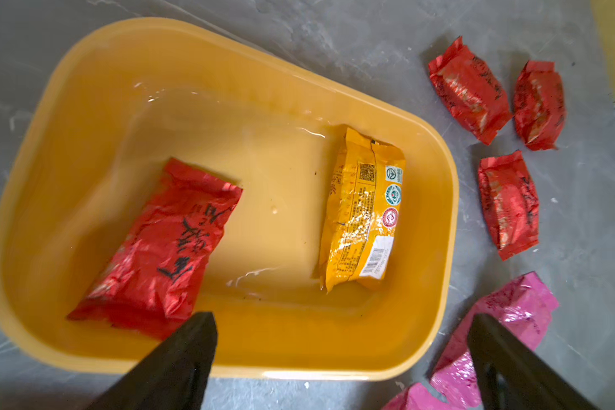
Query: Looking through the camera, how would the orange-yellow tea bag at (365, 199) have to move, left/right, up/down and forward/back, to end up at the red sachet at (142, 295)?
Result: 4.9 in left, 1.7 in down, 2.2 in back
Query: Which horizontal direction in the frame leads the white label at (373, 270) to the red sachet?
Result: Left
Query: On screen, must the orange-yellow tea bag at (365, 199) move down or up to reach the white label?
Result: Down
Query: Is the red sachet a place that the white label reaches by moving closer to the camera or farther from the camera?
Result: Closer
